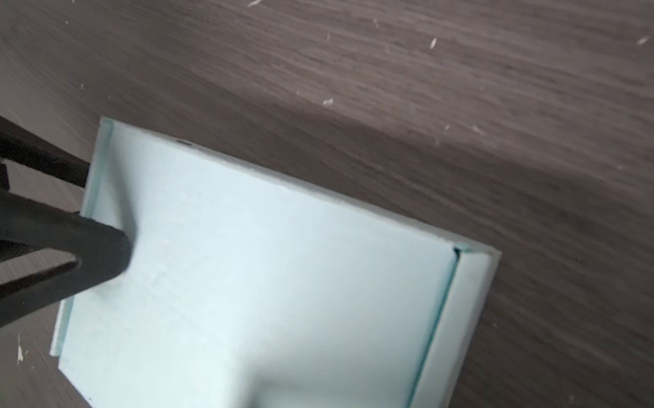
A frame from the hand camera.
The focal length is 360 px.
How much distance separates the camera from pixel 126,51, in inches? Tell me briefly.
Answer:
The depth of pixel 126,51 is 8.7 in.
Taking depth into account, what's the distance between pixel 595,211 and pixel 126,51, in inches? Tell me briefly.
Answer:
Straight-line distance, pixel 595,211 to pixel 126,51: 9.7 in.
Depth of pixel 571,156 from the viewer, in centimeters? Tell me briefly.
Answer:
Relative to the camera, pixel 571,156 sits at a depth of 10.2 cm.
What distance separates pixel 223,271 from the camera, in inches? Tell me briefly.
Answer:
Pixel 223,271 has a depth from the camera of 4.2 in.
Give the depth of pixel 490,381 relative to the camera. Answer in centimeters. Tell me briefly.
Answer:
Pixel 490,381 has a depth from the camera of 10.6 cm.
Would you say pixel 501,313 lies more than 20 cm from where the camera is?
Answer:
No.
